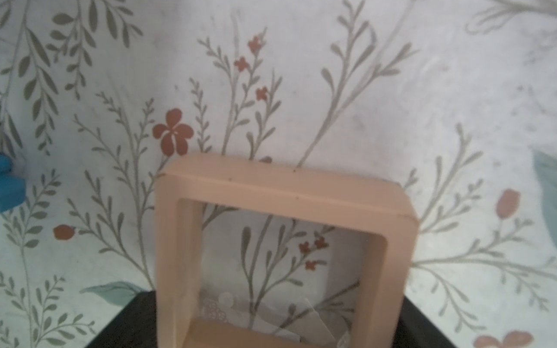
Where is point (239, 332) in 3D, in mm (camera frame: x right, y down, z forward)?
(-15, 55, 114)

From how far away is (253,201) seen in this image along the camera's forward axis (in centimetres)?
7.7

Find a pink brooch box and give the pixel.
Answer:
(284, 181)

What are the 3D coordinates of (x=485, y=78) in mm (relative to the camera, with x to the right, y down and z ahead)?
(55, -24, 78)

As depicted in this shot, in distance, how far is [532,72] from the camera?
0.076 m

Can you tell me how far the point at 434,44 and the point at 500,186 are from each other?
0.043m

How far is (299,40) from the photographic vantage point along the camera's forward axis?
0.081m

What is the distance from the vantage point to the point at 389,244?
75 millimetres

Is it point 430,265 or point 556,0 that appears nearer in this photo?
point 556,0

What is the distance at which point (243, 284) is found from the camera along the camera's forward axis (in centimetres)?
11.0

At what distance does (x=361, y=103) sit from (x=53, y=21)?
102mm

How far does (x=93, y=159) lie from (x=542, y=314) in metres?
0.156

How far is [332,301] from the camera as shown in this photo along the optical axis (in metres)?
0.107

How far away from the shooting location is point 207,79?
8.8 cm

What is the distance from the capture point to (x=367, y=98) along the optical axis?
0.083m

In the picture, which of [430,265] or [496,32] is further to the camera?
[430,265]
